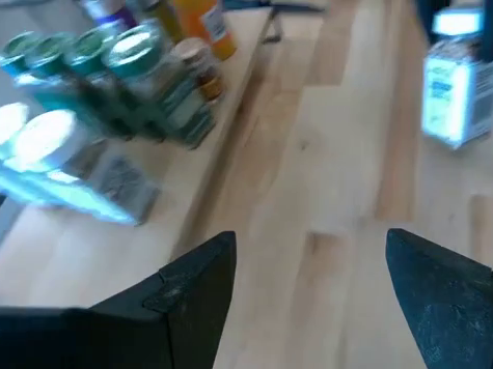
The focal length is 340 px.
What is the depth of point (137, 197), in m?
0.287
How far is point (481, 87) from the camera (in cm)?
24.7
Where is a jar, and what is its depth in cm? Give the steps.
Pixel: (154, 74)
Edges: (121, 34), (205, 135)
Size in pixels = sqrt((205 - 121)^2 + (135 - 34)^2) = 131 px
Actual size: about 10.8 cm
Distance = focal length * actual size / size in pixels = 340 * 10.8 / 131 = 28.0 cm
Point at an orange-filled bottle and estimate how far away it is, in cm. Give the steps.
Pixel: (195, 24)
Edges: (186, 33), (222, 17)
Size in pixels = sqrt((222 - 186)^2 + (33 - 17)^2) = 39 px
Actual size: about 4.2 cm
Distance = focal length * actual size / size in pixels = 340 * 4.2 / 39 = 36.6 cm
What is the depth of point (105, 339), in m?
0.041
